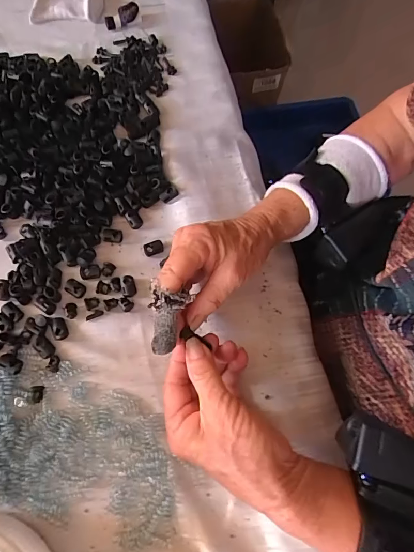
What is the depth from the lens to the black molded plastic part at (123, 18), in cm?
45.7
